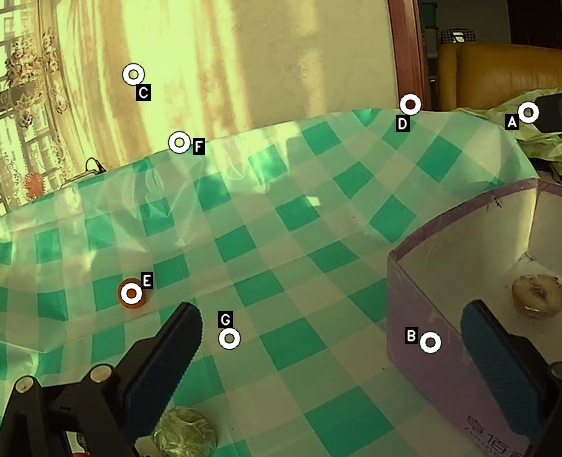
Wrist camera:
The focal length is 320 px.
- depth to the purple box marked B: 17.9 cm
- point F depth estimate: 109.1 cm
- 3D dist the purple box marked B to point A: 107.9 cm
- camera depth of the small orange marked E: 41.0 cm
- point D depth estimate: 68.3 cm
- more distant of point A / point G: point A
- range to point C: 87.4 cm
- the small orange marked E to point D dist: 70.2 cm
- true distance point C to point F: 30.9 cm
